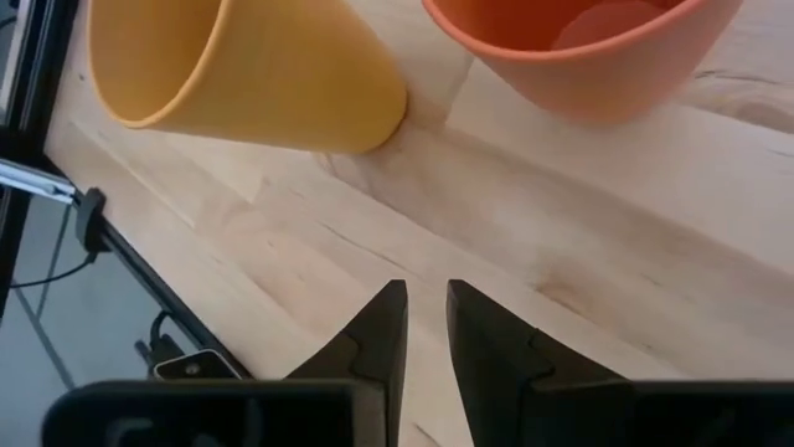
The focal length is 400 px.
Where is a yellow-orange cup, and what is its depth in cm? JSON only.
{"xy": [268, 72], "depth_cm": 13.0}
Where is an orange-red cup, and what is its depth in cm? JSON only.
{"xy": [593, 56], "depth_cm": 8.0}
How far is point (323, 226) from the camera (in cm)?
24.7
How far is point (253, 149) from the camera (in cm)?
28.3
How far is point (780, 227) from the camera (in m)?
0.139
